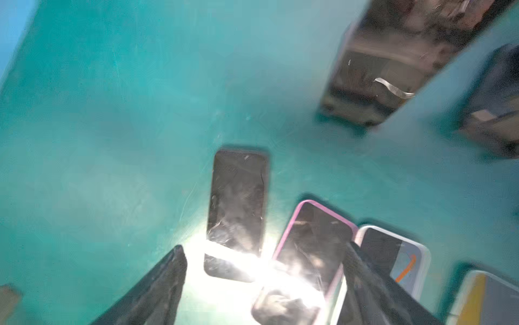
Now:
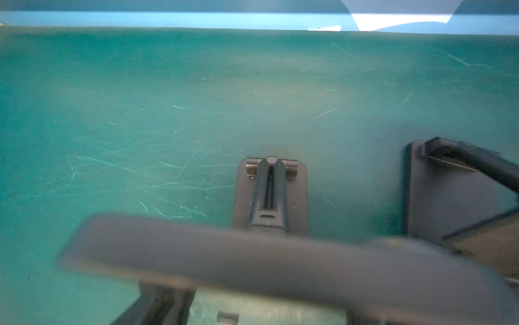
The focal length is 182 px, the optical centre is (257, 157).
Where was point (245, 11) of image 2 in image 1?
out of view
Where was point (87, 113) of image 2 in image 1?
out of view
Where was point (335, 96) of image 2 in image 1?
out of view
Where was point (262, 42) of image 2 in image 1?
out of view
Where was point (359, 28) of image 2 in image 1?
out of view
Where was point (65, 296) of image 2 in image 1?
[213, 95]
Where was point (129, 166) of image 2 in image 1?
[255, 14]
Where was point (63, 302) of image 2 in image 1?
[213, 98]
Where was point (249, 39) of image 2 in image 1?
out of view
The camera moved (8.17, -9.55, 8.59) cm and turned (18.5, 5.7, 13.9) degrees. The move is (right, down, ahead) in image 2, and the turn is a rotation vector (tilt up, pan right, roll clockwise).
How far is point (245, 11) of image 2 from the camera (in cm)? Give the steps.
Same point in image 1: out of view, so can't triangulate
Depth: about 27.0 cm
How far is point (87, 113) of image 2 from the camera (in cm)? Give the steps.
Same point in image 1: out of view, so can't triangulate
Depth: about 23.6 cm
